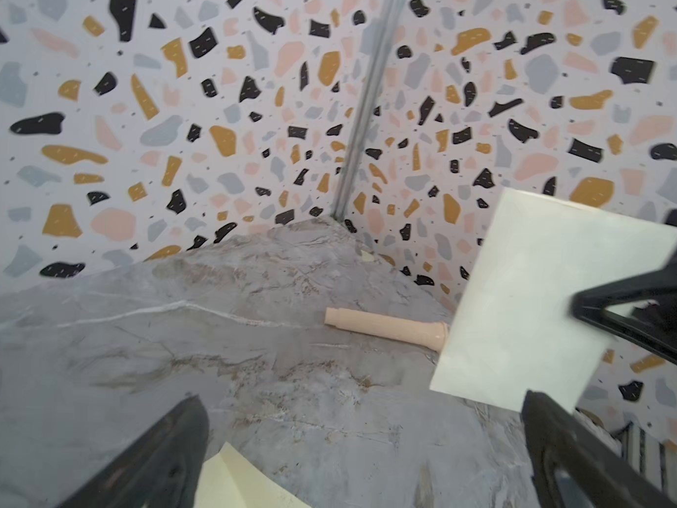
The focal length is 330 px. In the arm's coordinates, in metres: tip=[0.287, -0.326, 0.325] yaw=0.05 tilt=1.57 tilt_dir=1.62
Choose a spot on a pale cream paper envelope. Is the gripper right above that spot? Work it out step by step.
Pale cream paper envelope: at (560, 246)
Going straight down, the gripper lands: below the picture
Gap right in the picture ≈ 0.101 m
Gap up in the picture ≈ 0.088 m
Picture right, in the arm's axes = (cos(yaw), sin(yaw)) = (cos(0.05), sin(0.05)) = (0.999, 0.050)
Picture up, in the arm's axes = (-sin(yaw), cos(yaw)) = (-0.050, 0.999)
Move = gap right × picture right + gap up × picture up = 0.101 × (0.999, 0.050) + 0.088 × (-0.050, 0.999) = (0.096, 0.093) m
Goal = tip + move = (0.287, -0.326) + (0.096, 0.093) = (0.383, -0.233) m
Length of the move = √(0.096² + 0.093²) = 0.134 m
Lined up (within 0.02 m)? 0.134 ≥ 0.02, so no
